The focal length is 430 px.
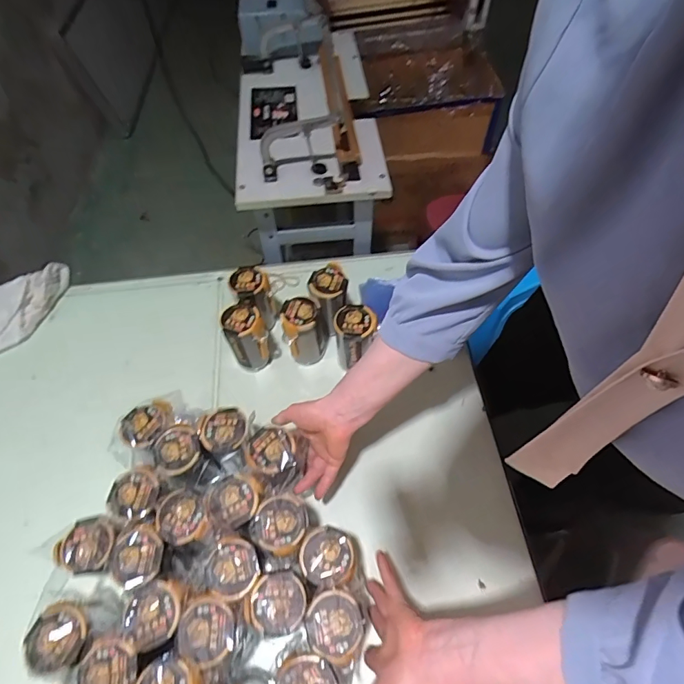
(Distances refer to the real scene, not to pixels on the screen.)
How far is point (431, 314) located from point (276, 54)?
0.989 metres

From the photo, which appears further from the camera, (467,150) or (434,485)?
(467,150)

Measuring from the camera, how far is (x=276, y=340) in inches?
33.74

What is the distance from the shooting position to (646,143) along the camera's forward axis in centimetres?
24.5

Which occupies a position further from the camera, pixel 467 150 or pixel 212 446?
pixel 467 150

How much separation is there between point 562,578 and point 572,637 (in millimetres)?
773

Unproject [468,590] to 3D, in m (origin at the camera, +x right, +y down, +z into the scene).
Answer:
(0.181, 0.357, 0.622)

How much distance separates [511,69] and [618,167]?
1.369m

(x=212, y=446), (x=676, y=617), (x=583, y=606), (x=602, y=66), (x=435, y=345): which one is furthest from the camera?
(x=212, y=446)

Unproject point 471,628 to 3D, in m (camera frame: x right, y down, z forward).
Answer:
(0.124, 0.273, 0.414)

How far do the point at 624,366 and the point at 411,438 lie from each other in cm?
46.8

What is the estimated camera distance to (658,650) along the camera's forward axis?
1.016 ft

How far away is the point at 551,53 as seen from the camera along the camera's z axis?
0.828 feet

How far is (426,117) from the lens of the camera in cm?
131.8

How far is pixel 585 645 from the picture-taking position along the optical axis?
1.140 feet

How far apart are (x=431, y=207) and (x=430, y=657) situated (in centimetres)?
141.1

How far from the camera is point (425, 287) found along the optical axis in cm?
47.6

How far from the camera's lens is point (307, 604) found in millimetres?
509

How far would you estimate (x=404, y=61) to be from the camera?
4.831 feet

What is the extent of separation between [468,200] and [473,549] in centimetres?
51.4

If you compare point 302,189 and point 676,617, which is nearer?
point 676,617

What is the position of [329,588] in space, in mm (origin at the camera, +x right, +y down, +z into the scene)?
(-14, 295, 519)

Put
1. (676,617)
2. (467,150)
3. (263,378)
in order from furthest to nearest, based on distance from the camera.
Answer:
(467,150) → (263,378) → (676,617)
